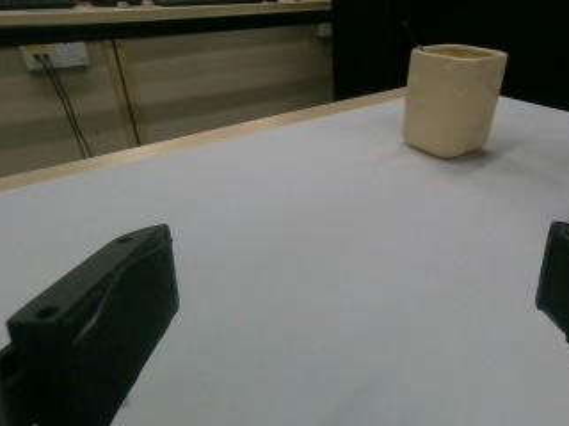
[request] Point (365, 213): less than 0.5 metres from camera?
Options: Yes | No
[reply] Yes
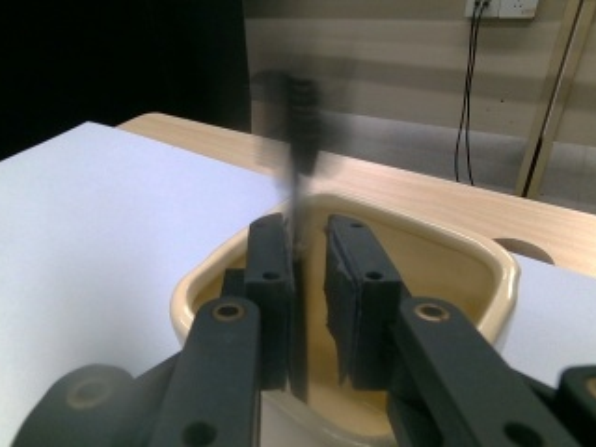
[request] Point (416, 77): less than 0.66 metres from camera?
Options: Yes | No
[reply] No
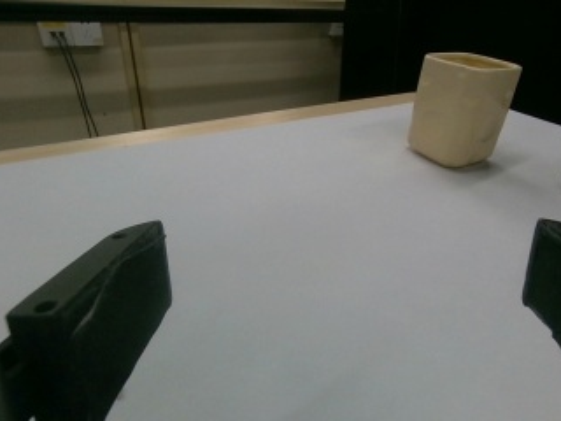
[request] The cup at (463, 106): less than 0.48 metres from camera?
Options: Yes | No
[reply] Yes
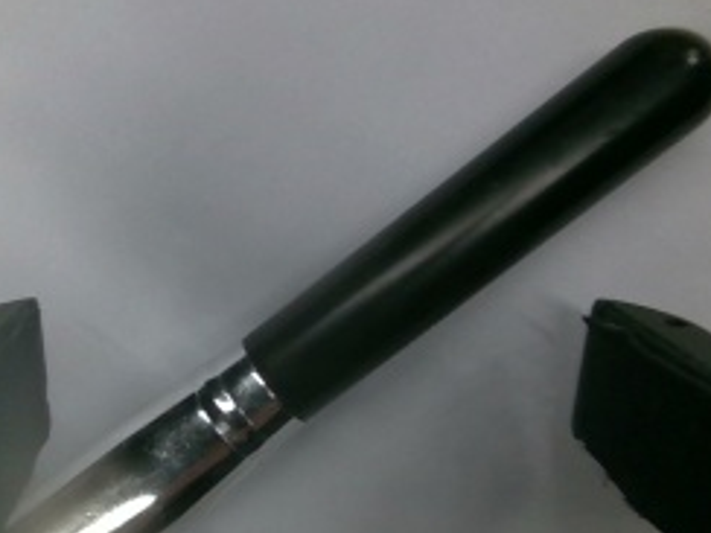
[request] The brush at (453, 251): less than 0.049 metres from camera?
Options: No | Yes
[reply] No
